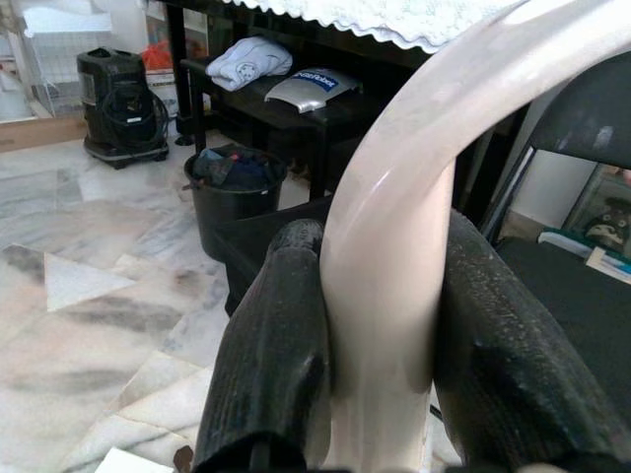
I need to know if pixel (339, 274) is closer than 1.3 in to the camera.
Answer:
No.
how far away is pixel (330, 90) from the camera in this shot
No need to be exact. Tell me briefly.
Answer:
About 40 in.
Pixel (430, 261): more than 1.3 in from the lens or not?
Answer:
Yes.
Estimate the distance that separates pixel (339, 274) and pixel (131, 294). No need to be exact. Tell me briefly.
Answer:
~42 in
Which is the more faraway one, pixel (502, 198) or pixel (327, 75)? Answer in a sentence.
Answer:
The farther one is pixel (327, 75).
